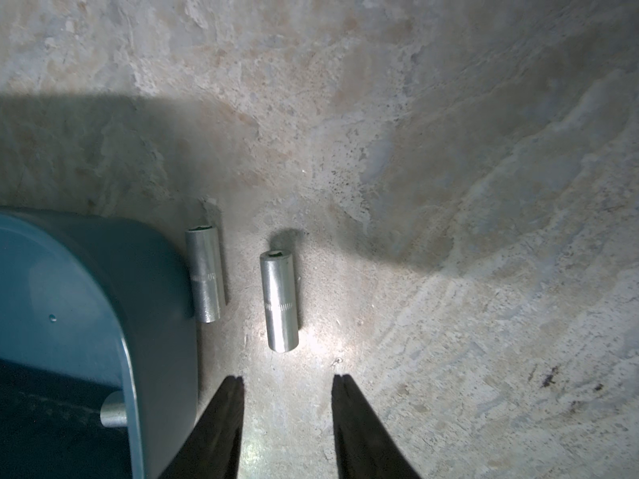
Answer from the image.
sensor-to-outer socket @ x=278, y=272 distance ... 12.8 cm
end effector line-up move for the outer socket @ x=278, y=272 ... 0.2 cm left / 1.7 cm up
